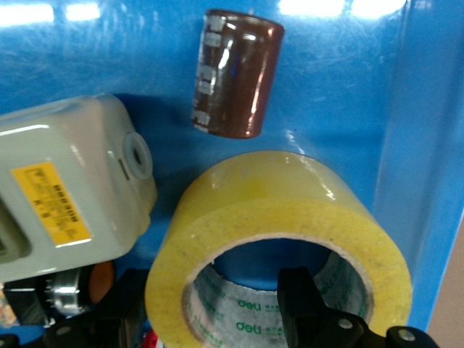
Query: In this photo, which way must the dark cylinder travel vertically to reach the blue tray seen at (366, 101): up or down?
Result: Down
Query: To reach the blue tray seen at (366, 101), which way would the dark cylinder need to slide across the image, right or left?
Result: Right
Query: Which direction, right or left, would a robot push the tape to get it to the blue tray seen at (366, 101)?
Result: Right
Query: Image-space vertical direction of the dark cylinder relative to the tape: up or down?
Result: Up
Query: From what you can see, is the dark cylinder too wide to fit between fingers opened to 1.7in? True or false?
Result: False
